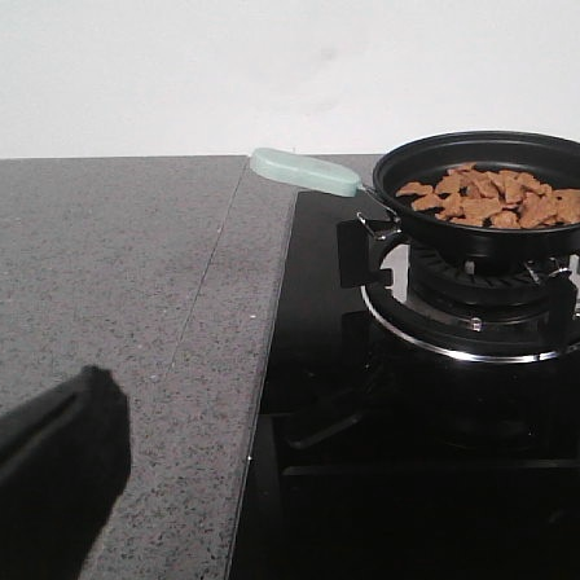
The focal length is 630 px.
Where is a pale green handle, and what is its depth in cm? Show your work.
Position in the image: (293, 168)
Edges: (250, 159), (361, 184)
Size in pixels = sqrt((361 - 250)^2 + (184 - 159)^2) = 114 px
Real size ≈ 6.5 cm
Distance from the camera = focal length * real size / size in pixels = 630 * 6.5 / 114 = 35.9 cm
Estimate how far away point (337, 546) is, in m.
0.283
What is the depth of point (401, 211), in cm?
37.3
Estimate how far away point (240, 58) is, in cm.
62.7
